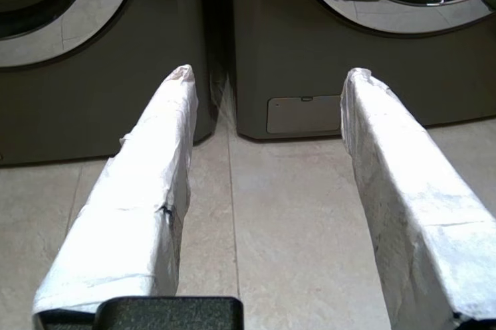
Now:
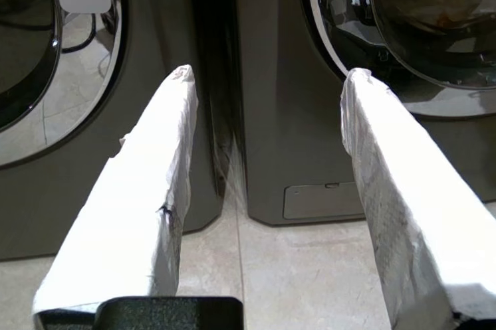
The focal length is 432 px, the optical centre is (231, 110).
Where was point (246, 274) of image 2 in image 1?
[234, 177]
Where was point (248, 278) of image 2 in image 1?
[236, 180]
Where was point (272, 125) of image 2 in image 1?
[257, 36]
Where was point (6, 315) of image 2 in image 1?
[31, 206]
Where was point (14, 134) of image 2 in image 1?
[52, 31]
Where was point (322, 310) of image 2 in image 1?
[297, 203]
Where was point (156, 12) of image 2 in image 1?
out of view
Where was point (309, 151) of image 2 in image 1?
[287, 64]
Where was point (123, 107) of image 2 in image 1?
[138, 13]
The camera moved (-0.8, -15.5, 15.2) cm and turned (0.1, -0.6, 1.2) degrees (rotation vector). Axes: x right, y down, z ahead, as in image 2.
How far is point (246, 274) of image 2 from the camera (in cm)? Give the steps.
Match in image 1: (234, 177)
Lens distortion: small
Corrected for the turn = (234, 177) rotated by (-0.1, 0.6, -1.2) degrees = (240, 178)
Parallax in y = 178 - 274 = -96 px
Pixels from centre = 178 - 110 = 68 px
Depth = (focal length * move down - pixels from centre * move ahead) / parallax = (432 * (-15.5) - 68 * 15.2) / (-96) = (-6696 - 1033.6) / (-96) = -7729.6 / (-96) = 80.5 cm
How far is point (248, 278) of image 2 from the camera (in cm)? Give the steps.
Match in image 1: (236, 180)
Lens distortion: small
Corrected for the turn = (236, 180) rotated by (-0.1, 0.6, -1.2) degrees = (242, 181)
Parallax in y = 181 - 278 = -97 px
Pixels from centre = 181 - 110 = 71 px
Depth = (focal length * move down - pixels from centre * move ahead) / parallax = (432 * (-15.5) - 71 * 15.2) / (-97) = (-6696 - 1079.2) / (-97) = -7775.2 / (-97) = 80.2 cm
